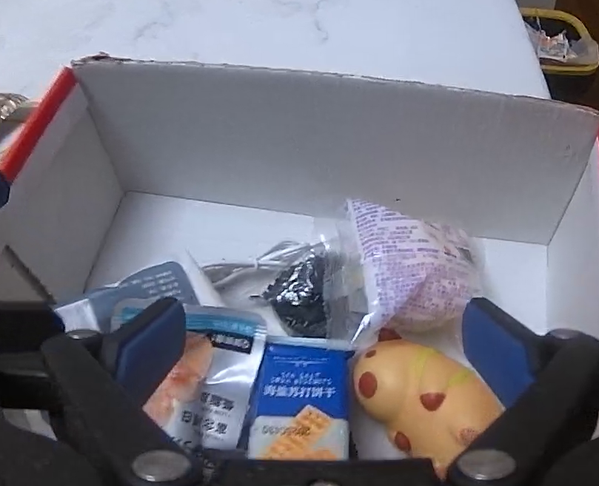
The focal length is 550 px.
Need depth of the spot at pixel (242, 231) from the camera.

33.3 cm.

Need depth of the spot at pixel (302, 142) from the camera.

28.3 cm.

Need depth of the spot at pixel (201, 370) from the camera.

25.3 cm.

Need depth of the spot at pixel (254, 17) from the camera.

45.5 cm.

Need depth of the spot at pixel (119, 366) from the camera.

10.1 cm.

